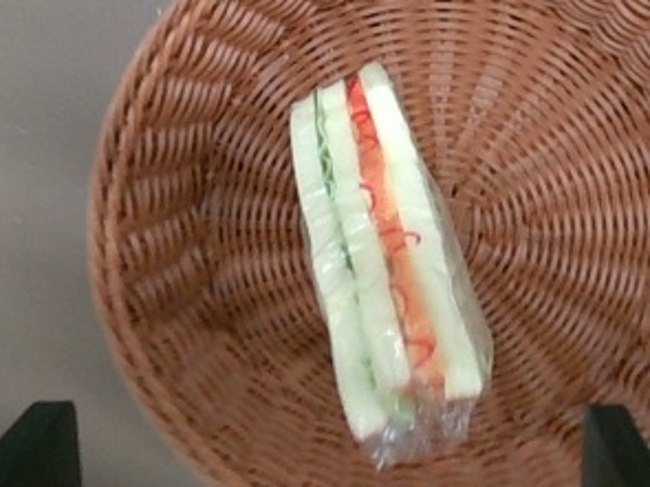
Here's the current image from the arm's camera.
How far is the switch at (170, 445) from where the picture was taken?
This image doesn't seem to have a switch in it.
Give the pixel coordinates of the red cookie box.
I can't spot any red cookie box.
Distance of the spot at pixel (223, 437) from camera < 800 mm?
Yep
